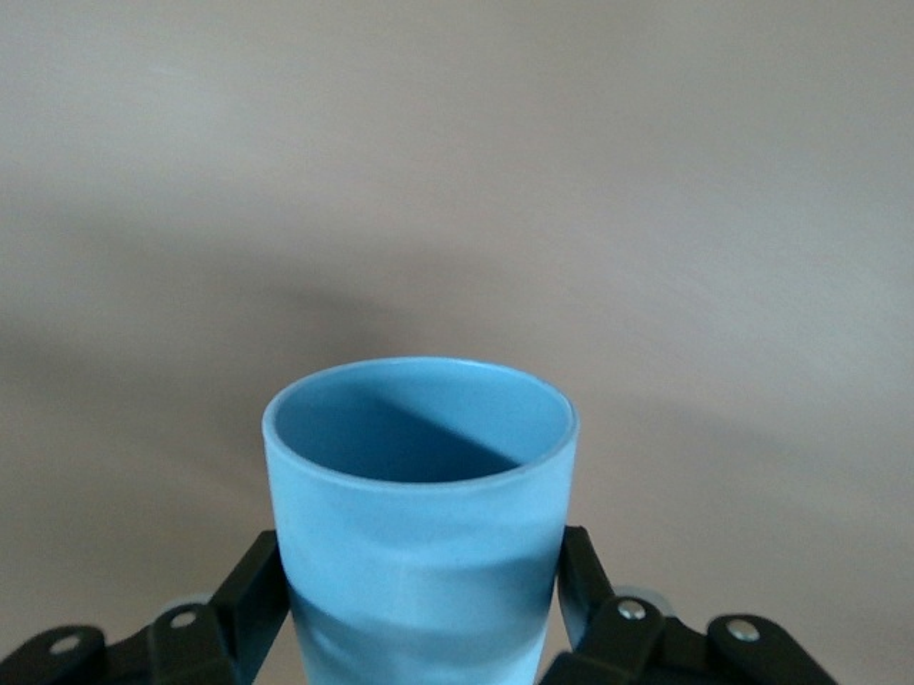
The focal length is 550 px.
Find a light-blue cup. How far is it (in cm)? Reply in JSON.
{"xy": [420, 470], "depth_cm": 17.6}
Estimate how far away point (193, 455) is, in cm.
35.5
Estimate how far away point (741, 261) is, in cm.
29.4
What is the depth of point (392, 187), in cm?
31.3
